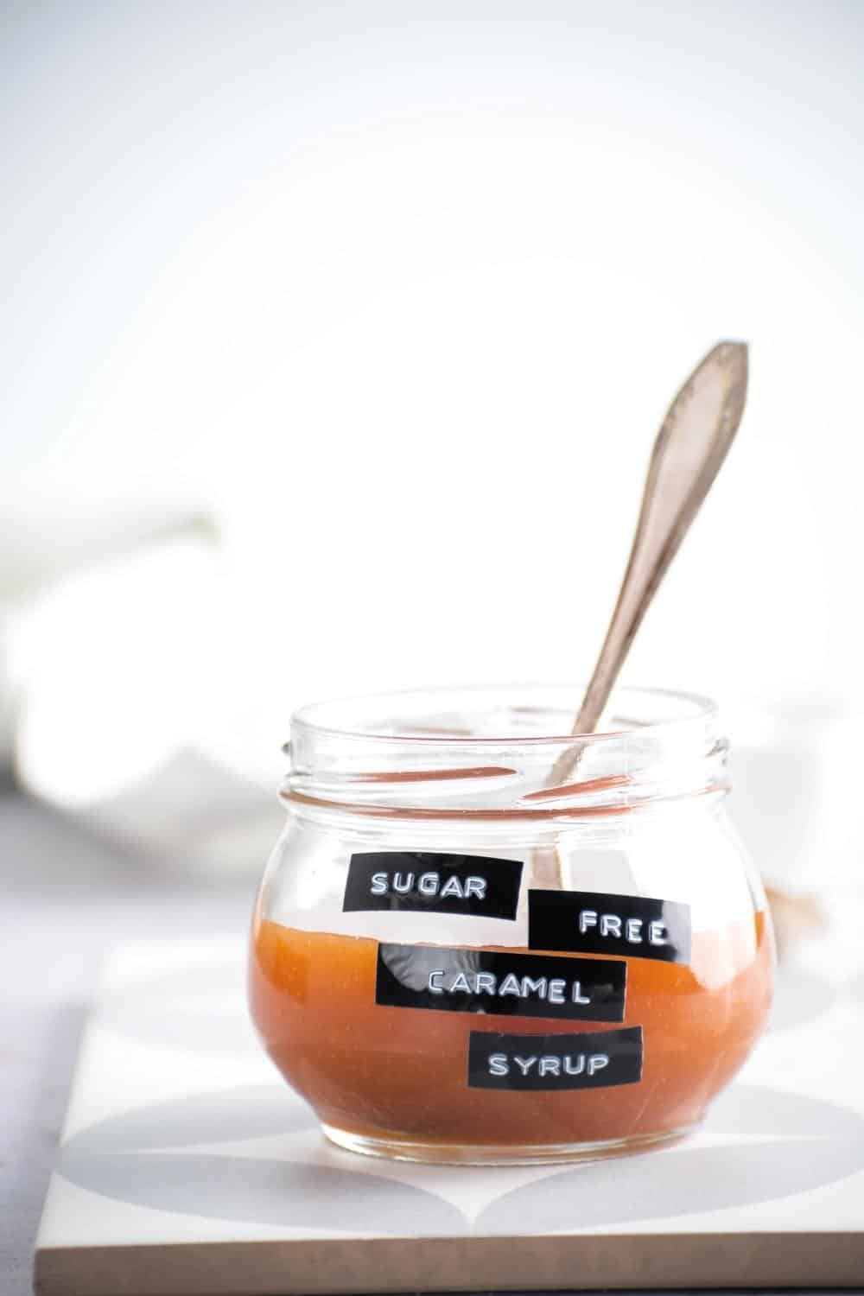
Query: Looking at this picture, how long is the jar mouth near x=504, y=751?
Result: 7.0 cm
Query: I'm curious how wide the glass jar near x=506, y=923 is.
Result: 8.1 cm
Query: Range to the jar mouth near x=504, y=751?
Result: 33.5 cm
